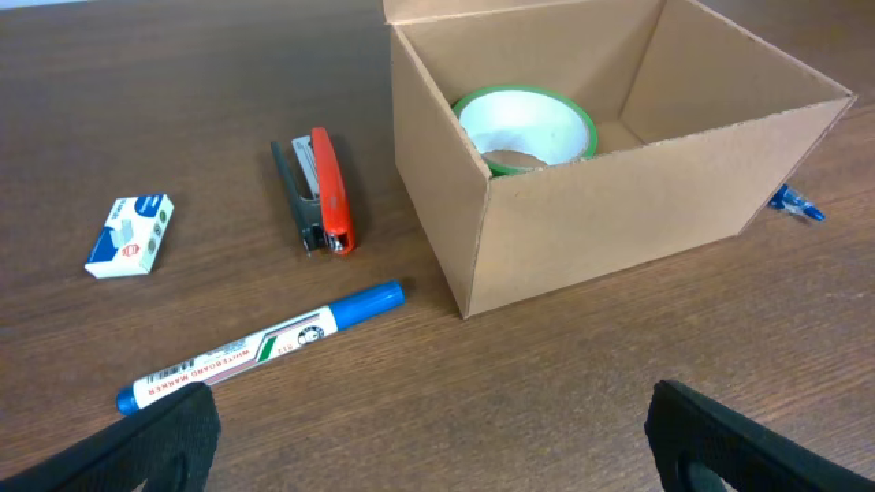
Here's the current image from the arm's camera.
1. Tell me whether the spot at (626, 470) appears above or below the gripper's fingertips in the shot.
In the shot, the spot at (626, 470) is below the gripper's fingertips.
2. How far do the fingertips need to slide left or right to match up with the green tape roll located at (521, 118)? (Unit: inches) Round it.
2 in right to line up with the green tape roll located at (521, 118).
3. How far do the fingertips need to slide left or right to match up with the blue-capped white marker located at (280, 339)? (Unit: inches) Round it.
3 in left to line up with the blue-capped white marker located at (280, 339).
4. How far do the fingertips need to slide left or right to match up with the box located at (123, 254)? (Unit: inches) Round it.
7 in left to line up with the box located at (123, 254).
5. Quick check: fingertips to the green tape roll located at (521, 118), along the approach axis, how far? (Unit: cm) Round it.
Around 22 cm forward.
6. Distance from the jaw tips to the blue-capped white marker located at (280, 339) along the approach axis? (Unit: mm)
I'd say 103 mm.
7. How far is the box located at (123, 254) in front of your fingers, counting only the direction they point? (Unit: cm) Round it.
15 cm more.
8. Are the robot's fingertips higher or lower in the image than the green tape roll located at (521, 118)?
In the image, the robot's fingertips appear lower than the green tape roll located at (521, 118).
